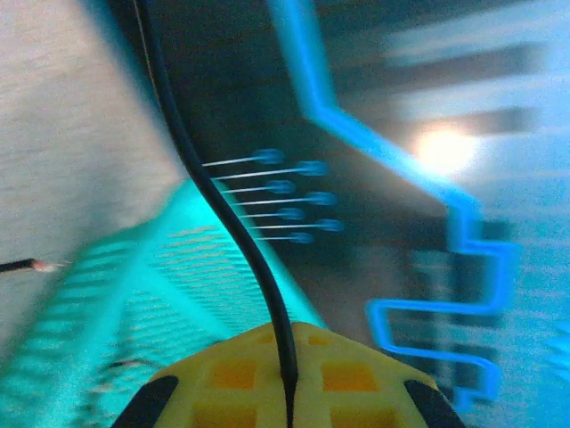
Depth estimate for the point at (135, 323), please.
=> 0.29 m
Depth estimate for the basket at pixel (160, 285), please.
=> 0.31 m
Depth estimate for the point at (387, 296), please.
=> 0.42 m
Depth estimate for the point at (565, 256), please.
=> 0.31 m
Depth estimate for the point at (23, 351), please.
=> 0.20 m
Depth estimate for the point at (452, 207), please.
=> 0.31 m
